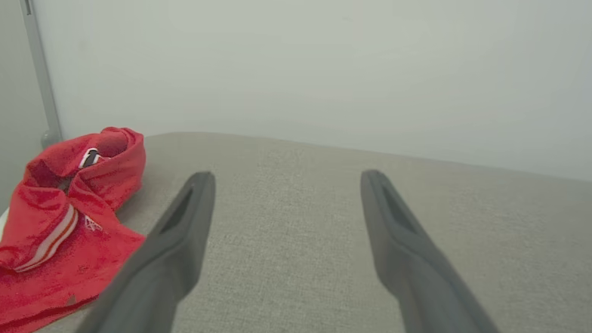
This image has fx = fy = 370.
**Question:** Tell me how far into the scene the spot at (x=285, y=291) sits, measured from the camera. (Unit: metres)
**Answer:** about 0.280 metres

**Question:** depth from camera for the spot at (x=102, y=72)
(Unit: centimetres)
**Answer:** about 74.1 centimetres

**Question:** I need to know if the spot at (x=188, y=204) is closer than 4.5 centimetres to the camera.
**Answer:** no

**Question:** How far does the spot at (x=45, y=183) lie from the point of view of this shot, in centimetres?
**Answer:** about 29.5 centimetres

